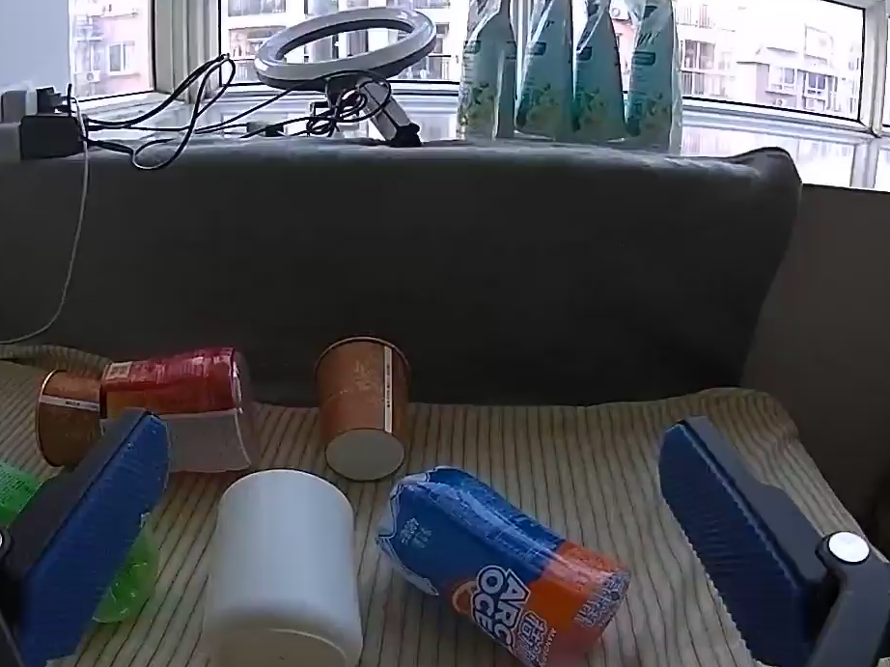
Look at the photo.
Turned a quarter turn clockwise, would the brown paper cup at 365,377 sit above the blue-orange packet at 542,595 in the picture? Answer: Yes.
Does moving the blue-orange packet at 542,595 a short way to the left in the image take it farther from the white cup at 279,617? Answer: No.
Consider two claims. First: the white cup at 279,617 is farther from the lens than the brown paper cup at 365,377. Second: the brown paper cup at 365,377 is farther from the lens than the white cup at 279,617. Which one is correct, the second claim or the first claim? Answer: The second claim.
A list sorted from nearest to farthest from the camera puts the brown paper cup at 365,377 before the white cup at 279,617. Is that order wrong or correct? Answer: Wrong.
